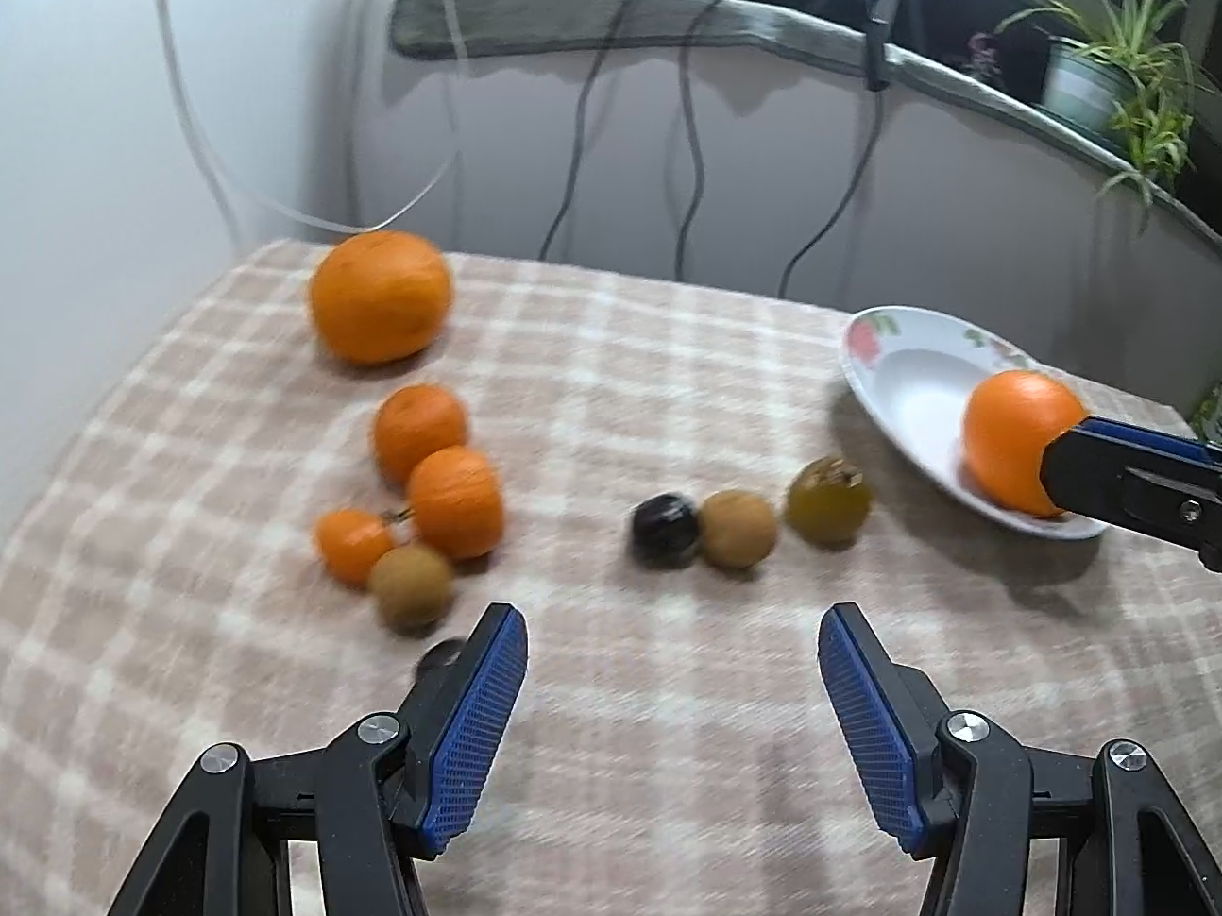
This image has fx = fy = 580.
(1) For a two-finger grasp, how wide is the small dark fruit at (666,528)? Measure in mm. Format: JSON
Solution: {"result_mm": 24}
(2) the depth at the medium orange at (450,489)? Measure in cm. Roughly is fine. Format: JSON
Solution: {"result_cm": 17}
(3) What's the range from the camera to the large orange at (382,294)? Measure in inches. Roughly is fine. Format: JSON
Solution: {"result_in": 9}
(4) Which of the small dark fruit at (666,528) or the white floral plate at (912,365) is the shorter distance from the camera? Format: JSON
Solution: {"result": "small dark fruit"}
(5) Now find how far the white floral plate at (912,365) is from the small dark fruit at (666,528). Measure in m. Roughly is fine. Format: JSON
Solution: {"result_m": 0.20}
